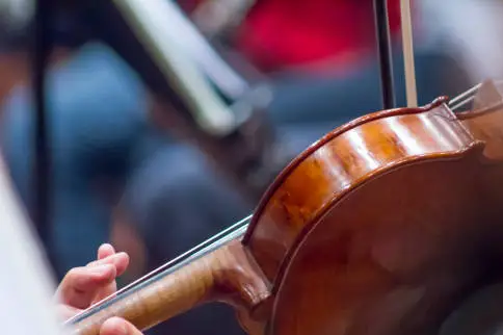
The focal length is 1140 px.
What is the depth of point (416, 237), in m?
0.740
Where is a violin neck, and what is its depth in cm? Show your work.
Location: (182, 291)
Opposite edges: (74, 329), (257, 266)
Apparent size = √((257 − 74)² + (329 − 266)²) = 194 px
Physical size ≈ 12.0 cm
Depth = focal length × physical size / apparent size = 1140 × 12.0 / 194 = 70.5 cm
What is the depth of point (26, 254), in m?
0.445
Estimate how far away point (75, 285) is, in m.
0.751
